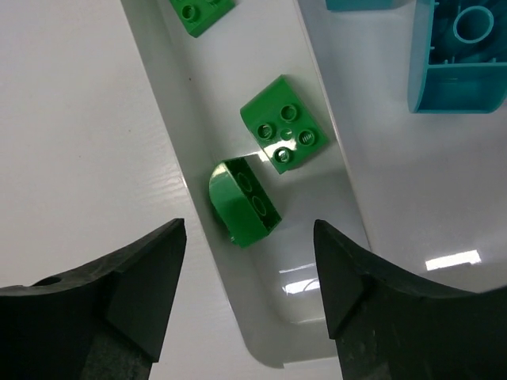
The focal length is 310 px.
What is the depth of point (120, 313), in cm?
8.4
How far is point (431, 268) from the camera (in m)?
0.172
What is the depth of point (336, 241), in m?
0.113
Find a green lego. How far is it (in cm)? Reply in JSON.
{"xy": [277, 118], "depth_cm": 16.7}
